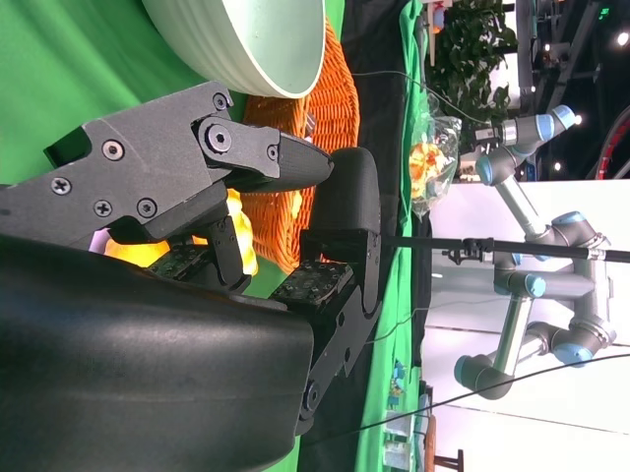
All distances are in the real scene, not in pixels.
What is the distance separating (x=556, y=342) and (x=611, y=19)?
456.1cm

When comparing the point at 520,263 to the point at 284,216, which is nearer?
the point at 284,216

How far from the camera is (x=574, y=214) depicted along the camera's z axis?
5.017 ft

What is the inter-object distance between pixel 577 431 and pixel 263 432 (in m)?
2.001

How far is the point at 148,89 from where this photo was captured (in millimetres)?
287

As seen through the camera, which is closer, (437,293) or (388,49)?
(388,49)

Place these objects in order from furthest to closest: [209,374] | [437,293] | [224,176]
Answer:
[437,293], [224,176], [209,374]

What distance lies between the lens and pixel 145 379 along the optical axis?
6.6 centimetres

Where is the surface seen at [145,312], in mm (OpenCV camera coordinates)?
(-32, 14, 69)

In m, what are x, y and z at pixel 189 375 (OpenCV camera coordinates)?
(-0.025, 0.027, 0.072)

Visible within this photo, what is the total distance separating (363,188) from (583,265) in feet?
5.568

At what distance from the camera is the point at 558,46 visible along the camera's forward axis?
4.502m

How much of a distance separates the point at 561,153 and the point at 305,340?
548.5 centimetres

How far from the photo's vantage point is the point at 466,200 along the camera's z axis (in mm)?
1984

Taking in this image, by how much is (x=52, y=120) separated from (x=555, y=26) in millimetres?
5657

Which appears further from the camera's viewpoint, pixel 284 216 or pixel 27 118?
pixel 284 216

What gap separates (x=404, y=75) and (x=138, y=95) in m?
0.883

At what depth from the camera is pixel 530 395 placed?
165.7 cm

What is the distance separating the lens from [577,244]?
4.892ft

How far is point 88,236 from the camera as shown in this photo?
84 mm

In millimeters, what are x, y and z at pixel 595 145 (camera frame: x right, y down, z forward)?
(3259, -1067, 4482)

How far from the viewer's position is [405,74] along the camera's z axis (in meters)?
1.021

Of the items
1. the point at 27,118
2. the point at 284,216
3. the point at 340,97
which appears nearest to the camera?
the point at 27,118
